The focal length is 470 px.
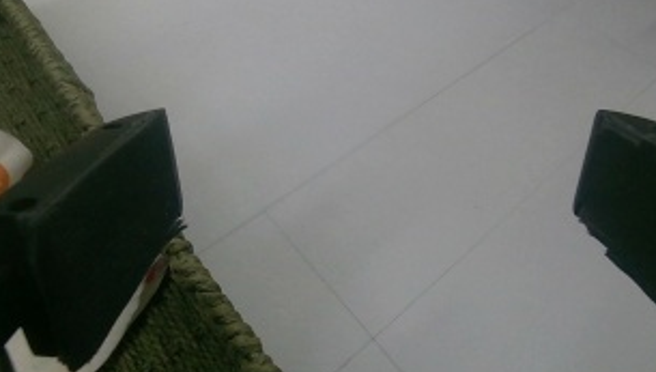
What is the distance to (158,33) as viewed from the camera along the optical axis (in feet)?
1.102

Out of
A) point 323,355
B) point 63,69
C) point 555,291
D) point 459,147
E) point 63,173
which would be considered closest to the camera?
point 63,173

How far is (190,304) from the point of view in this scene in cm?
23.0

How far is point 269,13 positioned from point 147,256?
0.998 feet

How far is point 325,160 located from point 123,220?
0.209m

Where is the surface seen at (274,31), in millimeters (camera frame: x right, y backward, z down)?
(-40, -344, -114)

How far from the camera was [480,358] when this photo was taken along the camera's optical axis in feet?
0.739

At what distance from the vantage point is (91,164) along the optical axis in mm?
72

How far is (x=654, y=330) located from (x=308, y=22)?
29.4cm

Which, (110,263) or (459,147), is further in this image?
(459,147)

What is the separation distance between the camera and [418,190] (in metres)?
0.275

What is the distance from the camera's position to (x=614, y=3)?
0.382m

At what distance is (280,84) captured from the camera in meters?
0.315

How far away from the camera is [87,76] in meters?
0.311

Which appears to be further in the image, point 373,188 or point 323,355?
point 373,188

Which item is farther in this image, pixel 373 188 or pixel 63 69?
pixel 373 188

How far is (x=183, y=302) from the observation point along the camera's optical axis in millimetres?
231

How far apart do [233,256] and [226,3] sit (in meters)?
0.212

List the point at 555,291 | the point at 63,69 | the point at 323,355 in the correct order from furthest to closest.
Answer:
the point at 555,291
the point at 323,355
the point at 63,69

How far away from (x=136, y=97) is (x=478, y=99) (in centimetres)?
22.7

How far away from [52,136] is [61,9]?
0.411ft

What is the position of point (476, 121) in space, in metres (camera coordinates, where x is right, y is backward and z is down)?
(0.098, -0.305, -0.043)

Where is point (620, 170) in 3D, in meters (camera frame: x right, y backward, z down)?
(0.051, -0.080, -0.003)
